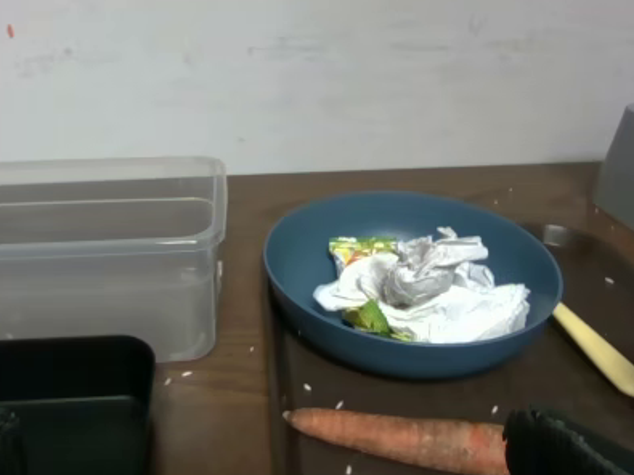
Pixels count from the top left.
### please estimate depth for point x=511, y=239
The depth is 0.412 m.

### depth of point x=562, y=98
That's 0.642 m.

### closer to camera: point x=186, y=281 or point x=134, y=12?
Point x=186, y=281, I think.

